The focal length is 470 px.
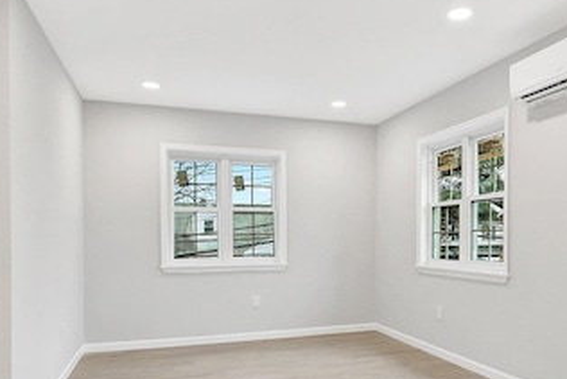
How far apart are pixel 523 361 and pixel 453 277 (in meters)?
1.04

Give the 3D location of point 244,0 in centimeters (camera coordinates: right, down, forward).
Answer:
(-19, -106, 291)

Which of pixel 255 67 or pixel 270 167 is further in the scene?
pixel 270 167

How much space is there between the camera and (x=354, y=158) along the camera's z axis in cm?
559

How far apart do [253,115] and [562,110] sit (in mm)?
3232

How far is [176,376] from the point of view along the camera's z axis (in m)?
3.83

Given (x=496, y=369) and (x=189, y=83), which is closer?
(x=496, y=369)

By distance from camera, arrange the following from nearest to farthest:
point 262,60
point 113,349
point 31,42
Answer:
1. point 31,42
2. point 262,60
3. point 113,349

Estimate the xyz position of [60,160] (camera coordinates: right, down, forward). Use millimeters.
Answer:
(-1626, -182, 3829)

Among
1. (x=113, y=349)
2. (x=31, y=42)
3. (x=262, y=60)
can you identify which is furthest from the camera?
(x=113, y=349)

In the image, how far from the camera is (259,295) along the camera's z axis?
515 centimetres

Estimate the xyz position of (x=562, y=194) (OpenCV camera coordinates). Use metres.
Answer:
(1.86, 0.04, 2.92)

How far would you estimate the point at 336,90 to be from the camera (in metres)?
4.45

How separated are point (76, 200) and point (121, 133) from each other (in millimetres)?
892

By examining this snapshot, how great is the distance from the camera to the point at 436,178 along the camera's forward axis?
15.3 feet

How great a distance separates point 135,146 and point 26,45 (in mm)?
2123

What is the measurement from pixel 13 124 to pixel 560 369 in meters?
3.51

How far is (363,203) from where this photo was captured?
555 cm

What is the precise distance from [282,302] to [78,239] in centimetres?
211

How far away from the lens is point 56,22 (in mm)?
3334

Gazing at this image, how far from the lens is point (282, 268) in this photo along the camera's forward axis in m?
5.24

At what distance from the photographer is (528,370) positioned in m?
3.04
